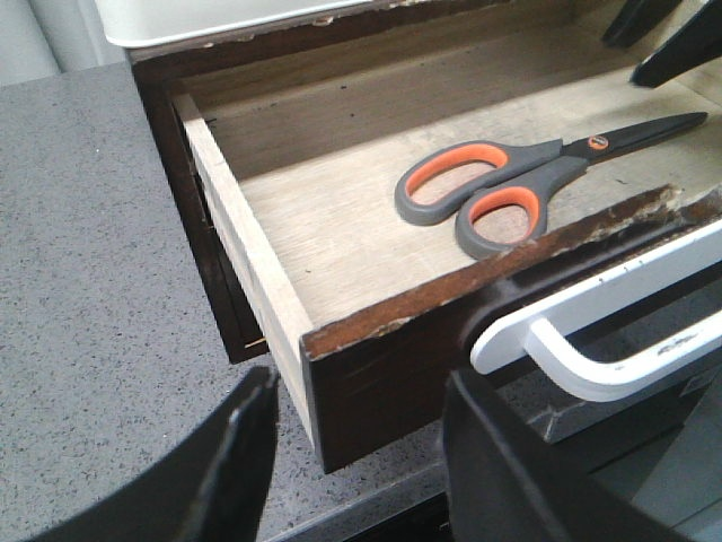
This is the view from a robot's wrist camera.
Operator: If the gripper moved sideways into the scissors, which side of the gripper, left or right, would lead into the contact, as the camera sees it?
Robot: Right
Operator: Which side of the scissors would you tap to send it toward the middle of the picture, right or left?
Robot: Right
